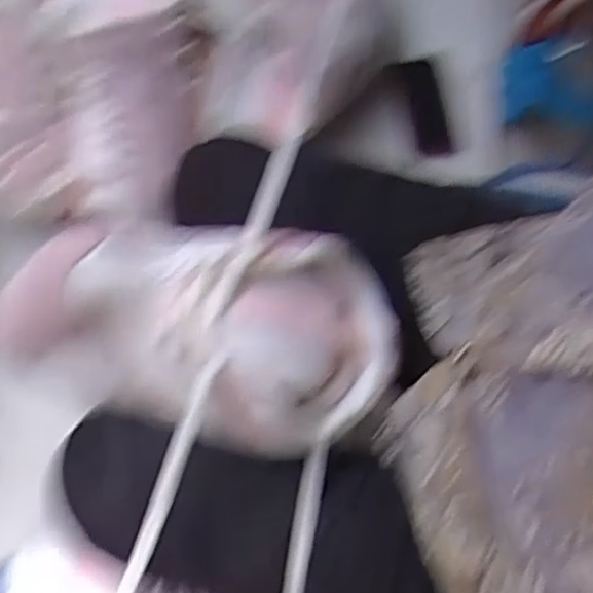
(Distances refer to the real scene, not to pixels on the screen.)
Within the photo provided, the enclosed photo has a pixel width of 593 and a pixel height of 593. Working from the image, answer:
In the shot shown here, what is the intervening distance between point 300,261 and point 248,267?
0.104ft

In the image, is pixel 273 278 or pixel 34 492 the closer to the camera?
pixel 273 278

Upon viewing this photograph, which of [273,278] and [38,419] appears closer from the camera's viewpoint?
[273,278]

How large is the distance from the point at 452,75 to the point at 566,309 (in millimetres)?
898

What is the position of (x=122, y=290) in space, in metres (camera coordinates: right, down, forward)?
(-0.106, -0.004, 0.416)

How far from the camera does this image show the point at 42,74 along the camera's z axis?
0.90 meters

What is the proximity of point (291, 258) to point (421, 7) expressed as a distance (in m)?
0.77

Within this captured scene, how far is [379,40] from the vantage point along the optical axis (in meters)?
1.00

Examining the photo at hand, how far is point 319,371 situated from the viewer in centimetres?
41.7

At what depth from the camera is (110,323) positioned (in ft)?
1.39

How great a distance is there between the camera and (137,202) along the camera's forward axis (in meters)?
0.92

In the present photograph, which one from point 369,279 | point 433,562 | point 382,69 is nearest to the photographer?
point 433,562

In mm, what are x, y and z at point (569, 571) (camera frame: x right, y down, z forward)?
(102, 103, 250)

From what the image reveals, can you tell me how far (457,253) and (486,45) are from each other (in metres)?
0.79

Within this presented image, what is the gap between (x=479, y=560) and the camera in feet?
1.16

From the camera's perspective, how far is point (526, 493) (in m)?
0.28

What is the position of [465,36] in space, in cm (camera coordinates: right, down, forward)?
(26.8, -41.2, 108.4)

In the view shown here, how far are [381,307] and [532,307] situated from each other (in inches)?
5.45

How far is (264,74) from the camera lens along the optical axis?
96.5cm

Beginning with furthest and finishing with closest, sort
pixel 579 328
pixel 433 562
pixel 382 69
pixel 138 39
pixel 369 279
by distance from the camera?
pixel 382 69 > pixel 138 39 > pixel 369 279 > pixel 433 562 > pixel 579 328

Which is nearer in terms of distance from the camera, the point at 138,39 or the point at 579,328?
the point at 579,328

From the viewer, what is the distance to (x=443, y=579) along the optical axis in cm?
38.0

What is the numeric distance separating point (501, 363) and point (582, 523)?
75 mm
